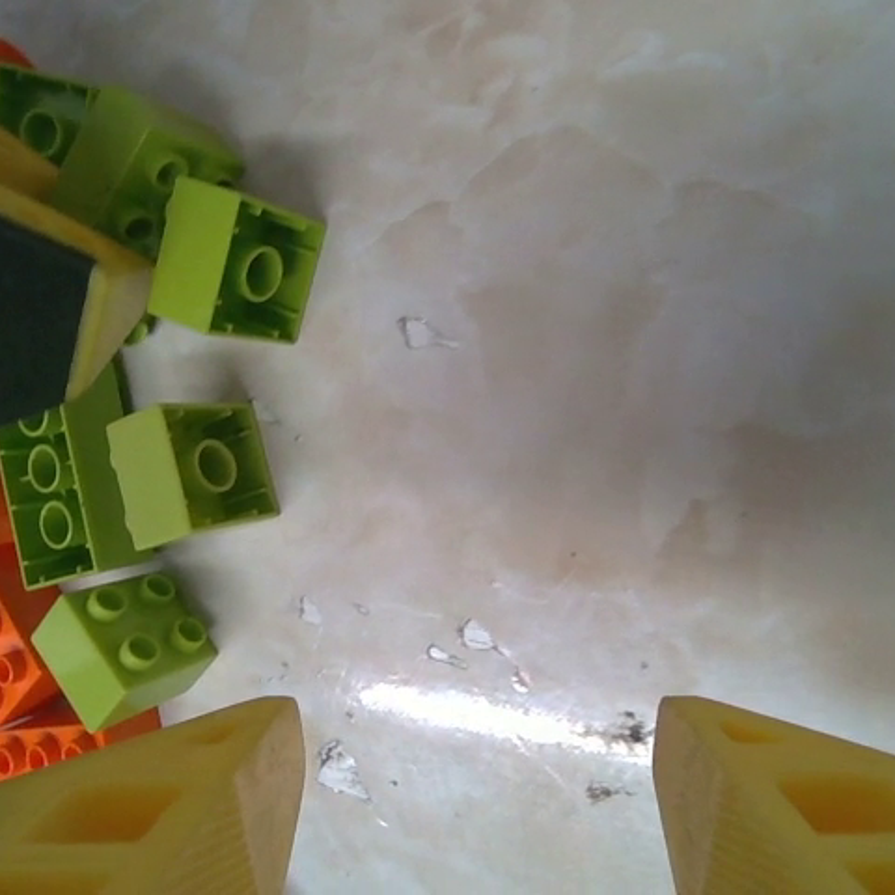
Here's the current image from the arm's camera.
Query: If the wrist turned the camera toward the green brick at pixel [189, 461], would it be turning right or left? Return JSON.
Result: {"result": "left"}
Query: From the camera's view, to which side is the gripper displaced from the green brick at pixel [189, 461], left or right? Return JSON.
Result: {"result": "right"}
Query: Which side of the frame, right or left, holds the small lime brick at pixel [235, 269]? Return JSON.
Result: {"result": "left"}
